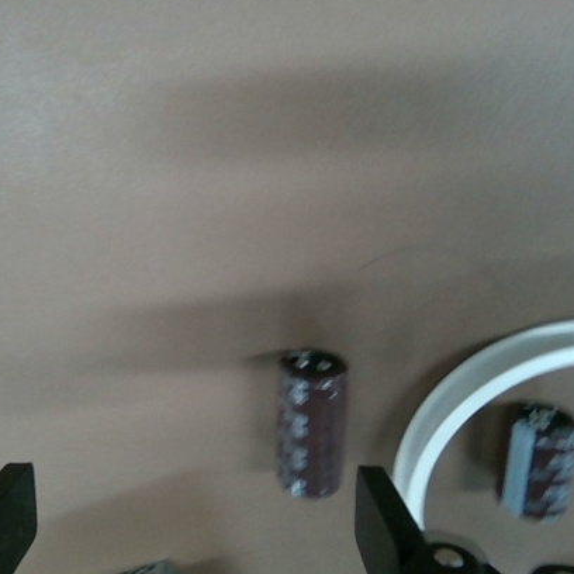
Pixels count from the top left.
- What is the two-direction offset between the gripper axis and the curved white plastic strip at (529, 353)?
- 140 millimetres to the right / 28 millimetres up
- The dark electrolytic capacitor at (314, 374) right of the gripper?
- yep
- Would the dark electrolytic capacitor at (314, 374) remain out ahead of the end effector after it moves 100 millimetres forward?
- nope
- How far does the arm still need to advance before the fingertips are even with the curved white plastic strip at (529, 353)?
- 73 millimetres
